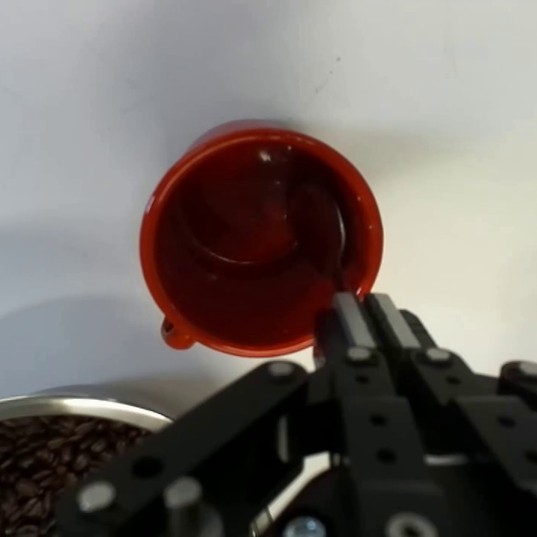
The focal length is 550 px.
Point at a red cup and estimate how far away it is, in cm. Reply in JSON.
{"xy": [239, 289], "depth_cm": 26.4}
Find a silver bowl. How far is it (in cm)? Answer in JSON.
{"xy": [73, 400], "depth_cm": 23.7}
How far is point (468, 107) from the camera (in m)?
0.280
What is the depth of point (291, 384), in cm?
11.4
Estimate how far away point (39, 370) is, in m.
0.315
